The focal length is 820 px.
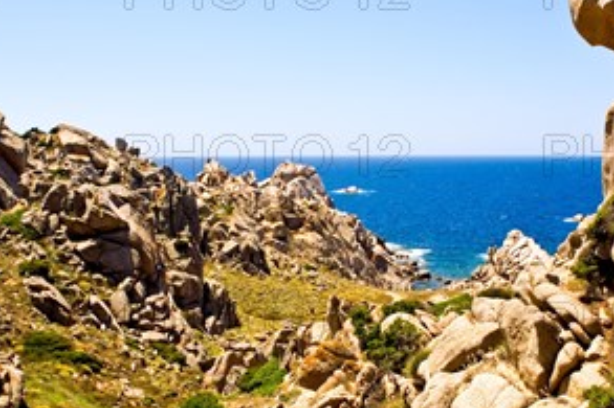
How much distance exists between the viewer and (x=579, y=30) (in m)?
25.4

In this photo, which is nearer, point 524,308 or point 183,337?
point 524,308

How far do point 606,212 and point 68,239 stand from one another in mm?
39326

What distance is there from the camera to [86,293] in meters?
48.5

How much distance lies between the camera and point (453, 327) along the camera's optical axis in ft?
80.8

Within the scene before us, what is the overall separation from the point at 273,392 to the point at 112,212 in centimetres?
2386

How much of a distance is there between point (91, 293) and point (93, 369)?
345 inches

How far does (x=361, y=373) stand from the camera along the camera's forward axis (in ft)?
84.5

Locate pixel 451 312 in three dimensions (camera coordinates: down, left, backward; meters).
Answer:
(4.28, -5.67, -32.09)

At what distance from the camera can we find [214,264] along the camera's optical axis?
239 ft

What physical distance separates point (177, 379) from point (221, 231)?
35214mm

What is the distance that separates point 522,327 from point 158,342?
31839 mm

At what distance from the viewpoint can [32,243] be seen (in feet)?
168

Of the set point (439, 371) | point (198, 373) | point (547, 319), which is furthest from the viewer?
point (198, 373)

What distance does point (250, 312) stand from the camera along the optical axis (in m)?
63.5

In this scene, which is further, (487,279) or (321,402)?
(487,279)

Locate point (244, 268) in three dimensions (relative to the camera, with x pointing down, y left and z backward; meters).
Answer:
(5.84, 5.61, -73.93)

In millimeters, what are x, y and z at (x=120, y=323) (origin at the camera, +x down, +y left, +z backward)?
(7014, 10914, -48515)

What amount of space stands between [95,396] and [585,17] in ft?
88.6

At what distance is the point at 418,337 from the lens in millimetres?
28136

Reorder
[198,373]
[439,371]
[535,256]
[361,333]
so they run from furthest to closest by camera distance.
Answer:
[535,256] > [198,373] > [361,333] > [439,371]

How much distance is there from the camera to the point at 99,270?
5201 centimetres
